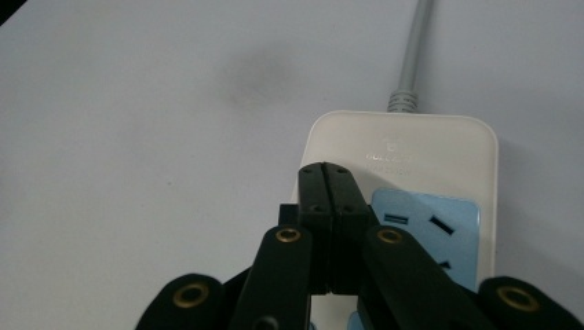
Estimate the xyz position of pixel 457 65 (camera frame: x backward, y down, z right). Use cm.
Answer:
(-14.6, -5.0, 8.2)

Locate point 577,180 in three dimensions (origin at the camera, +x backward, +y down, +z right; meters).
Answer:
(-0.113, 0.006, 0.109)

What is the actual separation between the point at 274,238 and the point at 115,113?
212 millimetres

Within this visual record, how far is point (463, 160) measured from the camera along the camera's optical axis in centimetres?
10.3

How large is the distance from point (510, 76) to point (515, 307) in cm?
12.2

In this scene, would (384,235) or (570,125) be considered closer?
(384,235)

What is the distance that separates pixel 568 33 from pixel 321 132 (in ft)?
0.400

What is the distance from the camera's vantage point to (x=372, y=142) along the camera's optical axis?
4.55 inches

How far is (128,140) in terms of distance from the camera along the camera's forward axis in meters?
0.208

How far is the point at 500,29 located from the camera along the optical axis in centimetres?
14.6

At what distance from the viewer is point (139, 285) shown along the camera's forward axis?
0.159 m

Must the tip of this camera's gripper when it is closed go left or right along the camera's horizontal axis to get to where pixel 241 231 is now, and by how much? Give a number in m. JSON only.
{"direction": "left", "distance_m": 0.034}

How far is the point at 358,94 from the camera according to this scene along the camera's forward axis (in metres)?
0.159

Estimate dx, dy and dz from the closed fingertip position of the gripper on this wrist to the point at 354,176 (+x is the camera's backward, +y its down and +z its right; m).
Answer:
(0.000, -0.004, 0.015)

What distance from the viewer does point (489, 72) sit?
0.140 m

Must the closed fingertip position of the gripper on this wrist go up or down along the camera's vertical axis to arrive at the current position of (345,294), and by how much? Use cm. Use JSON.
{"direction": "down", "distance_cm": 2.6}

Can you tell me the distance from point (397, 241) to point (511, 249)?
73mm

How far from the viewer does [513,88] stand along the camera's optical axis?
13.3 cm

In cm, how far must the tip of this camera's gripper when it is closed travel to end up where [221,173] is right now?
7.5

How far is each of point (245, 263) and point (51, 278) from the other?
134 mm

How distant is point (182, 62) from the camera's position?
0.731 feet

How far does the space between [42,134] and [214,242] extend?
0.682 ft

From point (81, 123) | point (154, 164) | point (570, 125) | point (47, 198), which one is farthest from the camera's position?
point (81, 123)

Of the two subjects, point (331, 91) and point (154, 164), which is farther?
point (154, 164)

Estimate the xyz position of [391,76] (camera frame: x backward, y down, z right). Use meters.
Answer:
(-0.156, -0.047, 0.053)

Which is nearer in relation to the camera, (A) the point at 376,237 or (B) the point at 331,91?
(A) the point at 376,237

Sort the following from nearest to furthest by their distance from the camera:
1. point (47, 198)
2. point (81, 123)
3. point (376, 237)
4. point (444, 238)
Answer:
point (376, 237) < point (444, 238) < point (47, 198) < point (81, 123)
